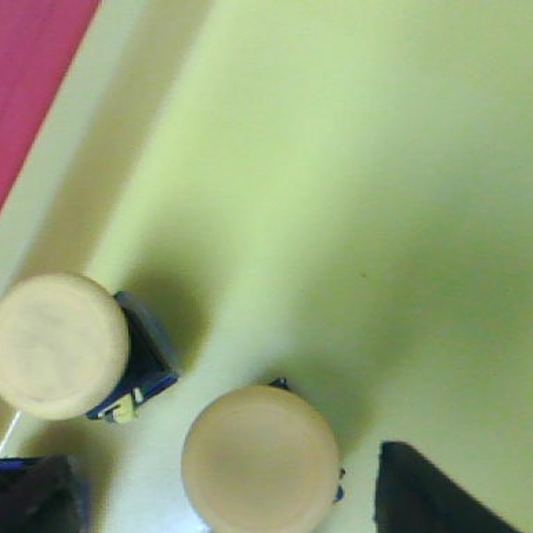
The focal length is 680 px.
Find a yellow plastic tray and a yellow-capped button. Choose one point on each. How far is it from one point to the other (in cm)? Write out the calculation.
Yellow plastic tray: pixel (392, 206), depth ~ 23.7 cm
Yellow-capped button: pixel (260, 454), depth ~ 16.6 cm
Offset across the image ~ 8.8 cm
Depth offset = 23.7 - 16.6 = 7.1 cm
Distance = sqrt(offset across the image**2 + depth offset**2) = sqrt(8.8**2 + 7.1**2) = 11.3 cm
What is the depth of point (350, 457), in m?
0.231
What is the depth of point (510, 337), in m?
0.226
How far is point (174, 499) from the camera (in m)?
0.239
